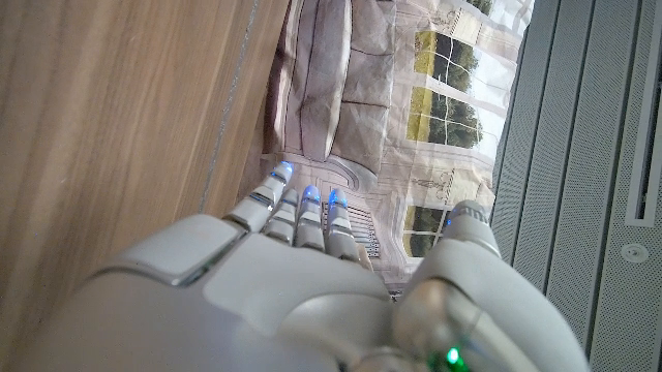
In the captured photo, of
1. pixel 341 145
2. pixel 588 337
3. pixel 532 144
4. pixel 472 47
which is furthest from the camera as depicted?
pixel 532 144

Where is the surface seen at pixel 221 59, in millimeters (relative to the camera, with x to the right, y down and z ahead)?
(-159, -175, 322)

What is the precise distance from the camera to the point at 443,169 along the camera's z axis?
27.98 inches

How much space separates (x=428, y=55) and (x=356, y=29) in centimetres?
24.3

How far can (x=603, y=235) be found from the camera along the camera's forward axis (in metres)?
1.055

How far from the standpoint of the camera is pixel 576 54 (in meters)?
1.377

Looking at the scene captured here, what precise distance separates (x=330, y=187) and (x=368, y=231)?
0.555ft

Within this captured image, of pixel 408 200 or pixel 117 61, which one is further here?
pixel 408 200

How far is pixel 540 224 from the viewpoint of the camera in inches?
51.06

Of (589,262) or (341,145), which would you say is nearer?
(341,145)

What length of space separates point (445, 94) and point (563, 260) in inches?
42.83

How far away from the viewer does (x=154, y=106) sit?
0.207m

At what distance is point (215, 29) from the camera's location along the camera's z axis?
28.2 cm

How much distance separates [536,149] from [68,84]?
6.300 ft

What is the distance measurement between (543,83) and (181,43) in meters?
2.051

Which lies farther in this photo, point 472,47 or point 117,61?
point 472,47

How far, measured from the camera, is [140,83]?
7.20 inches

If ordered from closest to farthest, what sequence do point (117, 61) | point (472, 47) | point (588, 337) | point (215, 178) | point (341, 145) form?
1. point (117, 61)
2. point (215, 178)
3. point (341, 145)
4. point (472, 47)
5. point (588, 337)

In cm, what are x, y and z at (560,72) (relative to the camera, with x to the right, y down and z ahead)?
(139.9, -69.8, 143.0)

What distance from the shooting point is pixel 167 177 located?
0.848 feet

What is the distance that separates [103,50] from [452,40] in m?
0.900

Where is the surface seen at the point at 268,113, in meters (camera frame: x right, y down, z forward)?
(-0.187, -0.209, 0.642)

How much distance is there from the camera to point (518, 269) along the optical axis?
133.1cm
